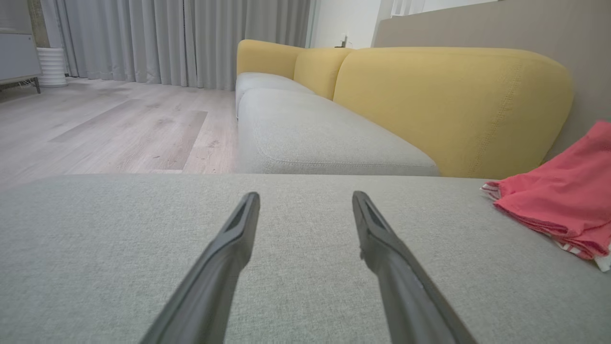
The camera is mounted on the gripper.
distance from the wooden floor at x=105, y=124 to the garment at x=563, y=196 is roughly 2078 millimetres
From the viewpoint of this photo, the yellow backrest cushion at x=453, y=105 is 699 millimetres away.
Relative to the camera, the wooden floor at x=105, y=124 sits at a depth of 1484 millimetres.
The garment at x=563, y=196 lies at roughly 300 millimetres from the camera.
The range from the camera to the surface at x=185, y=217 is 246 millimetres.
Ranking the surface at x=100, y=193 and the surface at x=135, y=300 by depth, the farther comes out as the surface at x=100, y=193.
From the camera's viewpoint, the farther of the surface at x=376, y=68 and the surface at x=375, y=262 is the surface at x=376, y=68.
